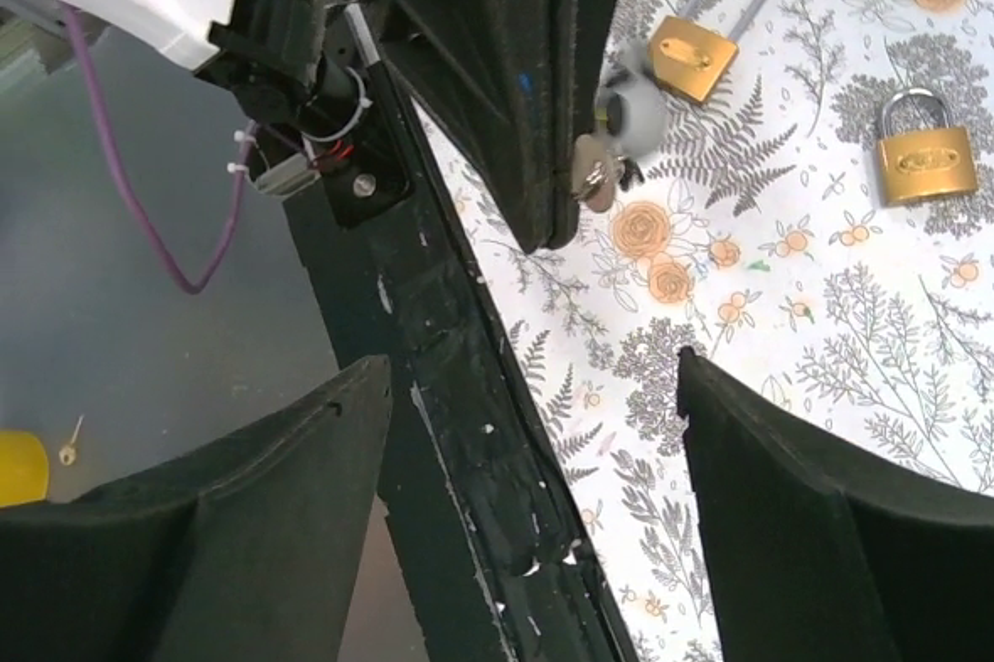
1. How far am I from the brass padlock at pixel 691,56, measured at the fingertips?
355mm
